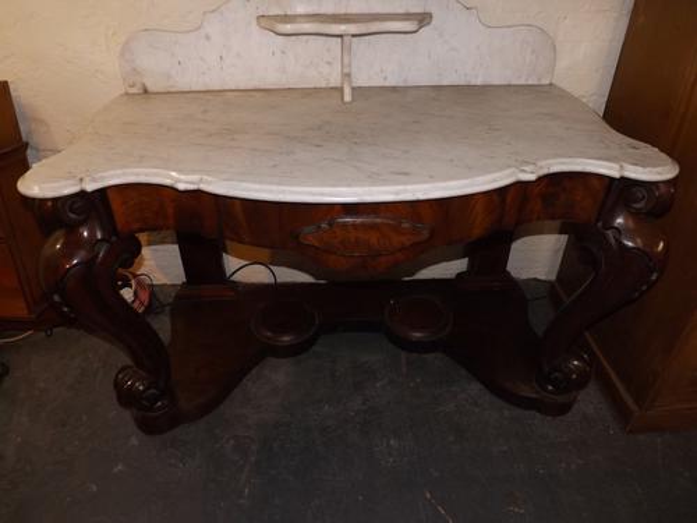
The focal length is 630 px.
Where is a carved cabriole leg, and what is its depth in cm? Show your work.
Pixel: (102, 301)
Edges: (60, 198), (163, 430)
Apparent span = √((163 − 60)² + (430 − 198)²) = 254 px
Physical span ≈ 48.2 cm
Depth = focal length × physical span / apparent span = 630 × 48.2 / 254 = 119.6 cm
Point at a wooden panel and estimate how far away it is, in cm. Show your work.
Pixel: (311, 215)
Edges: (115, 219), (595, 211)
Apparent span = √((595 − 115)² + (219 − 211)²) = 480 px
Physical span ≈ 89.5 cm
Depth = focal length × physical span / apparent span = 630 × 89.5 / 480 = 117.5 cm
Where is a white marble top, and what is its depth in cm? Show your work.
Pixel: (342, 141)
Edges: (18, 186), (660, 152)
Apparent span = √((660 − 18)² + (186 − 152)²) = 643 px
Physical span ≈ 122.8 cm
Depth = focal length × physical span / apparent span = 630 × 122.8 / 643 = 120.3 cm
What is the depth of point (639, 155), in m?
1.160
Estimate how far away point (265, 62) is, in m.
1.512
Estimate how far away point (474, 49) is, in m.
1.511
